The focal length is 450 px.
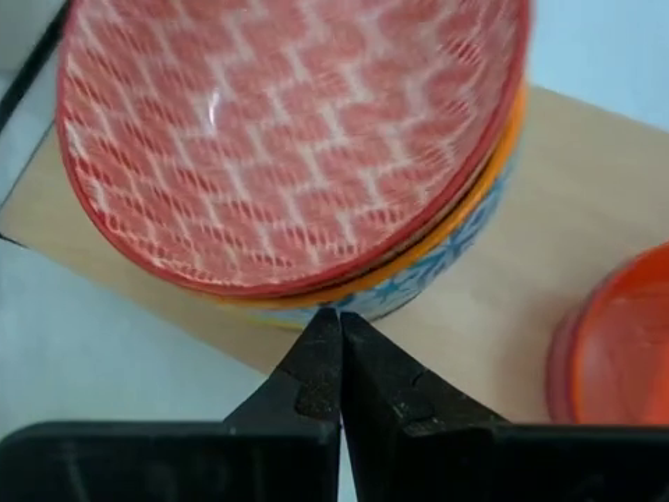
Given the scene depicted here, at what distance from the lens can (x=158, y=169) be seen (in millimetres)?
121

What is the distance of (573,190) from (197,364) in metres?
0.289

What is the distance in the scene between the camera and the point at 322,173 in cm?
12.7

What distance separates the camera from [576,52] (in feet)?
1.378

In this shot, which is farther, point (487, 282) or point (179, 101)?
point (487, 282)

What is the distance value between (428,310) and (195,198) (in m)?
0.141

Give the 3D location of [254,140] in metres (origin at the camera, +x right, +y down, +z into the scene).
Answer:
(-0.024, -0.033, 0.133)

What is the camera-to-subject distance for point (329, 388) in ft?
0.225

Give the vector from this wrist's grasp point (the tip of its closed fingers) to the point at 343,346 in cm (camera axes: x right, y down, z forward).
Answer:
(0.1, -0.1, -2.3)

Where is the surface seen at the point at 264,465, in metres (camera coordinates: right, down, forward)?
(-0.006, 0.017, 0.035)

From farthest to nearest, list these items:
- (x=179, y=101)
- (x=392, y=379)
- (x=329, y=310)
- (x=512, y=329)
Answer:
1. (x=512, y=329)
2. (x=179, y=101)
3. (x=329, y=310)
4. (x=392, y=379)

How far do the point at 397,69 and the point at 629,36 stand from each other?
0.407 m

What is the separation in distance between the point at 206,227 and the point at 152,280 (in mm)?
130

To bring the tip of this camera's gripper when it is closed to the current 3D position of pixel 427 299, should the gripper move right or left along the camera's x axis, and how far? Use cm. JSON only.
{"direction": "right", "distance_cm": 4.4}

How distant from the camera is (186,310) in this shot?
8.87 inches

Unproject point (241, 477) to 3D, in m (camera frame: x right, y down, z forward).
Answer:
(-0.007, 0.018, 0.035)

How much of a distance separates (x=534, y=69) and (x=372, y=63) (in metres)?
0.349

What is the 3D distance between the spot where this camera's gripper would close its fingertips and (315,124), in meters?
0.061

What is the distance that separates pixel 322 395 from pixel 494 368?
0.175 m

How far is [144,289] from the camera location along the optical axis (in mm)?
228

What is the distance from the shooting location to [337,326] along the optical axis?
0.095 m

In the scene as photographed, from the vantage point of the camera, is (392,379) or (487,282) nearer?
(392,379)

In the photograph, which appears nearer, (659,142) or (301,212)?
(301,212)

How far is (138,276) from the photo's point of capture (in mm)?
230

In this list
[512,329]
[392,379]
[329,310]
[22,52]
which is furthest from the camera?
[22,52]

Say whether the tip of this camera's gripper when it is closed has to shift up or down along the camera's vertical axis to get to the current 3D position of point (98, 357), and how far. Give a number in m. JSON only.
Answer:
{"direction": "down", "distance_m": 0.070}

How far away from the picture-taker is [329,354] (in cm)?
8.1
